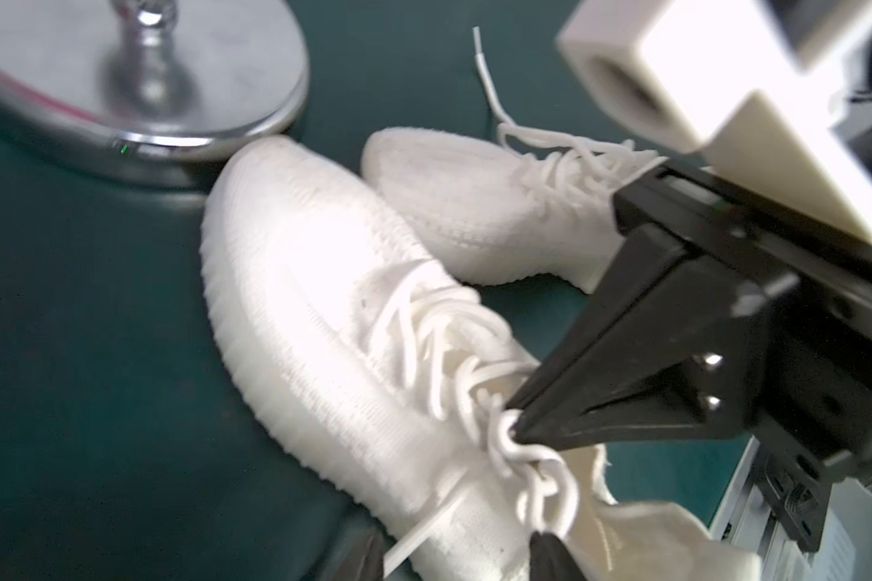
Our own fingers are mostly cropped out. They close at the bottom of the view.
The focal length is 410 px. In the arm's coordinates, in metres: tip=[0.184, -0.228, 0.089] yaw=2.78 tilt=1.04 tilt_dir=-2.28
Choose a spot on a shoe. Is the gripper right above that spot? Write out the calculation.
Shoe: pixel (372, 361)
Where the gripper would land: (351, 553)
Offset right in the image ≈ -0.012 m, after correcting for the viewing angle (in raw pixels, the point is right of the landing spot)
Offset up in the image ≈ 0.060 m
Image right, in the arm's axes = (cos(yaw), sin(yaw)) = (cos(2.78), sin(2.78)) = (-0.935, 0.354)
Image up, in the arm's axes = (-sin(yaw), cos(yaw)) = (-0.354, -0.935)
Move = offset right * image right + offset up * image up = -0.012 * (-0.935, 0.354) + 0.060 * (-0.354, -0.935) = (-0.010, -0.060) m
New position = tip + move = (0.184, -0.228) + (-0.010, -0.060) = (0.174, -0.288) m
Length of the move = sqrt((-0.010)^2 + (-0.060)^2) = 0.061 m
Lined up (within 0.02 m)? 0.061 >= 0.02, so no
